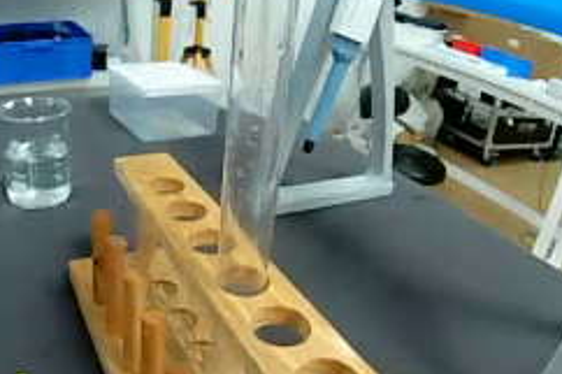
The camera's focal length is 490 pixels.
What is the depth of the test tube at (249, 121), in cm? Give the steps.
Physical size ≈ 1.9 cm
Endpoints: (228, 120), (286, 124)
Apparent size = sqrt((286 - 228)^2 + (124 - 120)^2) = 58 px
Distance from the camera = focal length * physical size / apparent size = 490 * 1.9 / 58 = 16.1 cm
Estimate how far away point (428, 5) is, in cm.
301.6
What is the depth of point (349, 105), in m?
2.96
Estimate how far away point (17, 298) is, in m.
0.30
